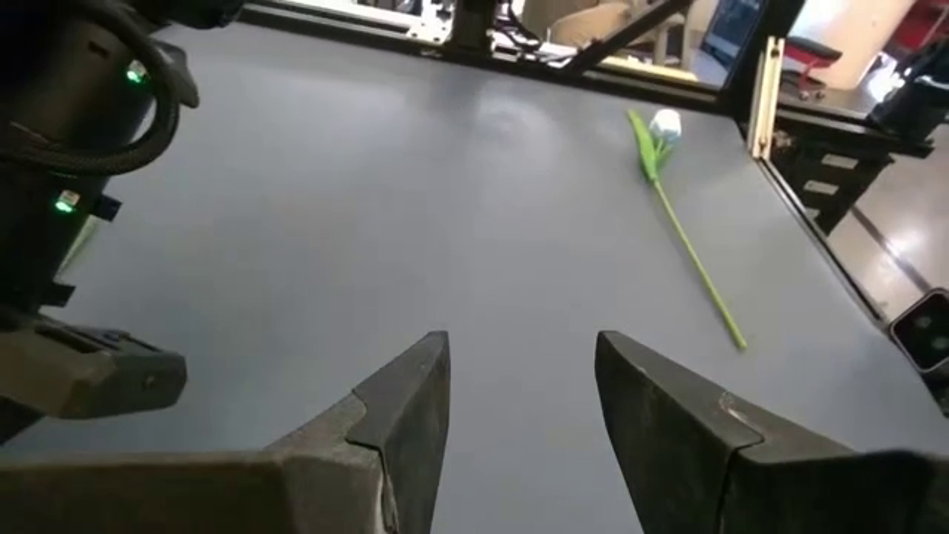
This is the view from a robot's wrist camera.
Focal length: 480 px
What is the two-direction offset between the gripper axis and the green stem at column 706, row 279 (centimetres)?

16.5 centimetres right, 7.7 centimetres down

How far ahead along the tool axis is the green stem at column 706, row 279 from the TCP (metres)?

0.250 metres

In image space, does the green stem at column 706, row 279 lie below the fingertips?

no

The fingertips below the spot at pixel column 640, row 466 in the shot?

no

